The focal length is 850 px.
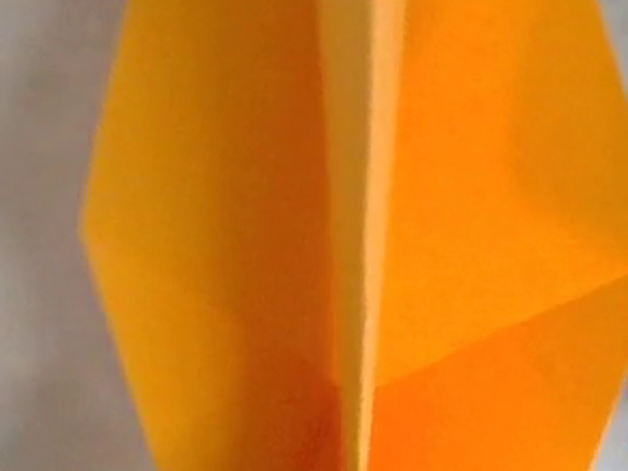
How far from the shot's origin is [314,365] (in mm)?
99

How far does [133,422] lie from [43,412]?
1.3 centimetres

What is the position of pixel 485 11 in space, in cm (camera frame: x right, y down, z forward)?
(2.0, -2.6, 9.6)

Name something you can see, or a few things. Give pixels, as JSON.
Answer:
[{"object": "paper plane", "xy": [363, 159]}]

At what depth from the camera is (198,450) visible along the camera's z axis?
0.323ft

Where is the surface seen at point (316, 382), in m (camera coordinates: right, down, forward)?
(0.000, 0.017, 0.099)

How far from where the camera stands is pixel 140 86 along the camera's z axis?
0.097m

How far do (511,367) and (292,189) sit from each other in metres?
0.036

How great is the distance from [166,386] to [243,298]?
0.013 meters

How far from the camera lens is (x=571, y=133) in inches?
3.91

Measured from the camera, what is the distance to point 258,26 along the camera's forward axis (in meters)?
0.098

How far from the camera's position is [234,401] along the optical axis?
9.8 cm

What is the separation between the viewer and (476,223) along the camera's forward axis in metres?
0.100

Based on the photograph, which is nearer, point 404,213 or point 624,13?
point 404,213

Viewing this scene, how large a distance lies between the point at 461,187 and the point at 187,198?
3.2cm

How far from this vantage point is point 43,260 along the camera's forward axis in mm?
104
